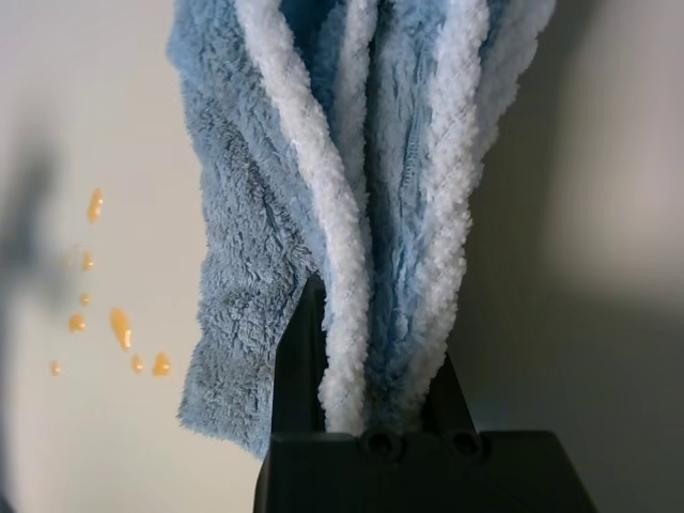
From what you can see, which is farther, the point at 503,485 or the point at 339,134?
the point at 339,134

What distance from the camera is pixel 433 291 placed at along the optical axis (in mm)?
93

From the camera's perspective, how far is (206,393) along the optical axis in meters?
0.134

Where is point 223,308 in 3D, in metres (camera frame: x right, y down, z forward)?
(-0.036, 0.016, 0.133)

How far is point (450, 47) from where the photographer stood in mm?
85

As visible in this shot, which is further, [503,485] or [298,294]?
[298,294]

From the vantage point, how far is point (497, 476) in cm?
6.2

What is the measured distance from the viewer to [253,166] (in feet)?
0.403

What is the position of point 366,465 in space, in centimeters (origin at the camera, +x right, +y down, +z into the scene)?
(0.5, 3.3, 6.5)

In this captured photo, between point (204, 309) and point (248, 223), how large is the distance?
3.4 cm

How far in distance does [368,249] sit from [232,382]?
0.066 m

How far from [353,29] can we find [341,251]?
0.172 feet

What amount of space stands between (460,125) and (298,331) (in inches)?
2.38

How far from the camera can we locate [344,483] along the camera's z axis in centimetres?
6.3

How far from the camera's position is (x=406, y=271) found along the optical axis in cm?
9.5

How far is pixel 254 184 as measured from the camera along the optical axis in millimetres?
124

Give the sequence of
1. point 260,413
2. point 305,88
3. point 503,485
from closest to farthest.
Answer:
point 503,485 < point 305,88 < point 260,413
